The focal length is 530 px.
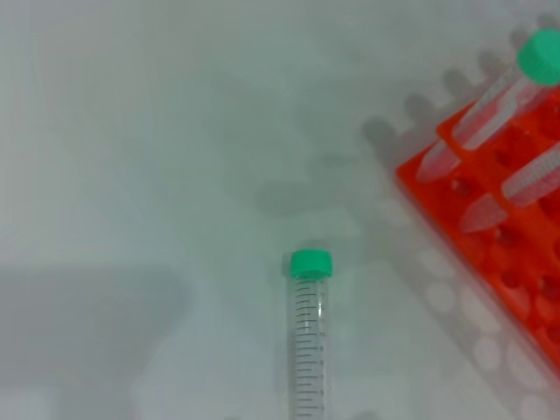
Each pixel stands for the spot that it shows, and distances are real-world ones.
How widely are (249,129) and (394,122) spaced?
0.091 m

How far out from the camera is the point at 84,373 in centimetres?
23.4

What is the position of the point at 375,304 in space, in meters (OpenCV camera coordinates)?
(0.053, 0.048, 0.278)

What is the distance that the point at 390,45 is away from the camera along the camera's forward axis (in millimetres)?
349

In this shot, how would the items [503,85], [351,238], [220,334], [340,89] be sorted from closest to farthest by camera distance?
[503,85] < [220,334] < [351,238] < [340,89]

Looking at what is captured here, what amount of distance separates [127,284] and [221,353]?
55 millimetres

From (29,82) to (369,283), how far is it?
0.675 feet

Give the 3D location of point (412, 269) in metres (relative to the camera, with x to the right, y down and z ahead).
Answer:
(0.075, 0.031, 0.290)

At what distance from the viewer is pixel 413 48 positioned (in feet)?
1.156

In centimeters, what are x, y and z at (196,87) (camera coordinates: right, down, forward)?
(-4.4, -7.0, 30.2)

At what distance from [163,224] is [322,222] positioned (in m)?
0.084

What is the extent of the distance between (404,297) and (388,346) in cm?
2.8

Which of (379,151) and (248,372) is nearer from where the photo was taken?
(248,372)

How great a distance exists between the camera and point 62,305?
24.2 cm

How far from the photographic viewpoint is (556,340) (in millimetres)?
282

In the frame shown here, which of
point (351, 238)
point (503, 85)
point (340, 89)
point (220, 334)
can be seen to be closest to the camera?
point (503, 85)

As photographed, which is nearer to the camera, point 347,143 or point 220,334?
point 220,334

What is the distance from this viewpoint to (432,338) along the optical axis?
278mm

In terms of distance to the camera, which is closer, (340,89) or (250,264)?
(250,264)

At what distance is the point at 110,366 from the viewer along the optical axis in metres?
0.237

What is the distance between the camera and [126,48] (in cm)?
30.0

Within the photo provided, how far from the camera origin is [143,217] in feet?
0.873

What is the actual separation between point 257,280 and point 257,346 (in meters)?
0.032
